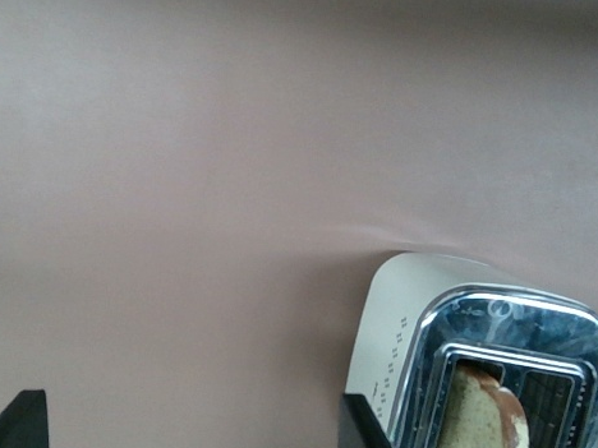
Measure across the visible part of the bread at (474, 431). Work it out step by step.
Actual size ~ 6.5 cm
Edges: (443, 425), (528, 443)
Size in the image = sqrt((528 - 443)**2 + (443 - 425)**2) = 87 px
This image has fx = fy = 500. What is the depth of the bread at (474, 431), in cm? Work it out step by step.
Depth = focal length * actual size / size in the image = 500 * 6.5 / 87 = 37.4 cm
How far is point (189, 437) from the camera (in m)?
0.568
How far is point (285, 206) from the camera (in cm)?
53.6
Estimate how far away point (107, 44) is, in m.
0.527
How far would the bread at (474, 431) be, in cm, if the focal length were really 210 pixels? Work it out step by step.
Depth = focal length * actual size / size in the image = 210 * 6.5 / 87 = 15.7 cm
